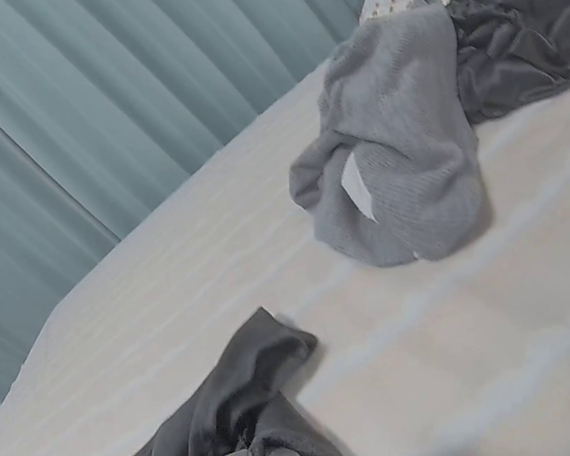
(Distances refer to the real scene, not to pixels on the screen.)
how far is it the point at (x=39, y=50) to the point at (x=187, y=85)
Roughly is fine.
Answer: 60 cm
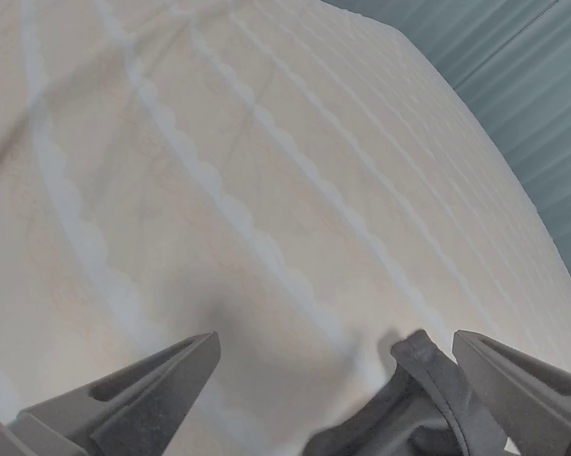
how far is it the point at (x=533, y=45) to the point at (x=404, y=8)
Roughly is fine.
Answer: 64 cm
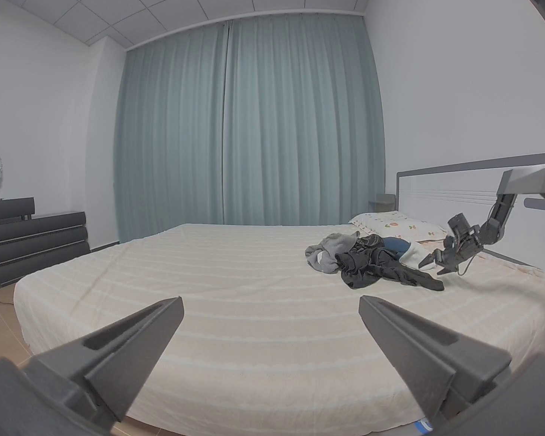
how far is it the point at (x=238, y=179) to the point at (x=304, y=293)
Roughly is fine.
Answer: 157 cm
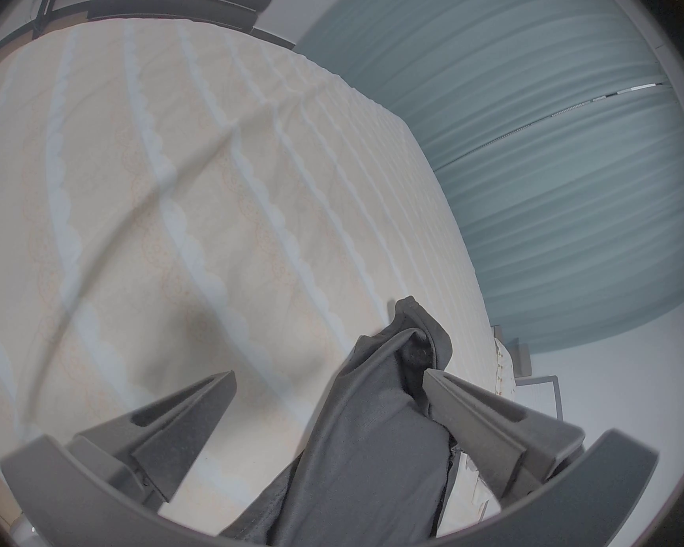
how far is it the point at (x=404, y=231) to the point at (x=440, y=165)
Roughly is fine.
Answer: 113 cm
